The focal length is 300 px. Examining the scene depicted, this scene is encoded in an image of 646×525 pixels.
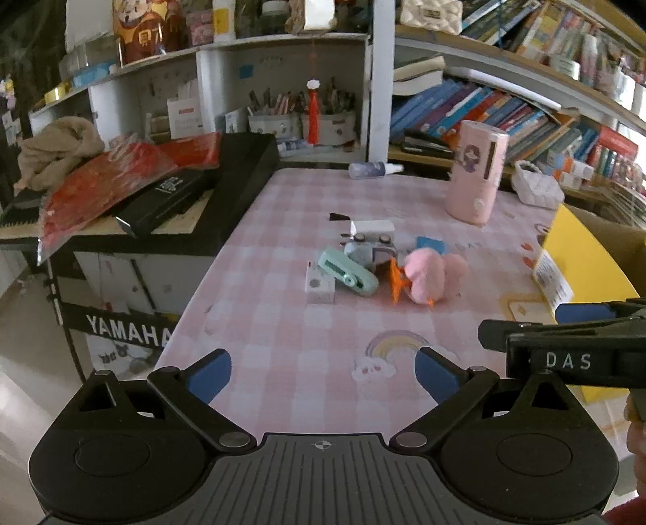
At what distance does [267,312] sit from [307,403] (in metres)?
0.113

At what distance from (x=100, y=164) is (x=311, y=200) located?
0.562 m

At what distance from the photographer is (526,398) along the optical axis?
6.7 centimetres

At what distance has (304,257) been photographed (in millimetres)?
388

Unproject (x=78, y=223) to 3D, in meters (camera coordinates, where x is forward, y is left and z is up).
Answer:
(0.434, 0.477, 0.109)

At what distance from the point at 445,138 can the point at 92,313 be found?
118.6 cm

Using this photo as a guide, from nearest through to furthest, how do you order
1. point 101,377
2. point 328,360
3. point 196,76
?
point 101,377 → point 328,360 → point 196,76

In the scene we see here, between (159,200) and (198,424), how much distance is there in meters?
0.456

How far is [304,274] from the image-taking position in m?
0.363

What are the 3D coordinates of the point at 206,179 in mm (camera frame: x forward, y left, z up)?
(484, 210, 176)

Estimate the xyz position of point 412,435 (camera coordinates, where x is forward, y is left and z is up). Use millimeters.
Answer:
(61, -20, -36)

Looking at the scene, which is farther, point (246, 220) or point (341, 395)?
point (246, 220)

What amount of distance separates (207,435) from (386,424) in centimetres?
19.6

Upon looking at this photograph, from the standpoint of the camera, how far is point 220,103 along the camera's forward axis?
68.8 centimetres

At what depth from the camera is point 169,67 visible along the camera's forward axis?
0.724m

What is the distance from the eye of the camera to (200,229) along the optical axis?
427 mm

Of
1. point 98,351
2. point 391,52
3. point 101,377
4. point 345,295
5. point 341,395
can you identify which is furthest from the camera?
point 98,351

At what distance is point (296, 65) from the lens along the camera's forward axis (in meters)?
0.720

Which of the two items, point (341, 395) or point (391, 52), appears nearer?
point (341, 395)

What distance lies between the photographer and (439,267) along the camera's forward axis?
29.6cm

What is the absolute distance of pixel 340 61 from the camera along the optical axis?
69.3 cm

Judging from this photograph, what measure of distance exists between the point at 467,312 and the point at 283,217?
0.306 m
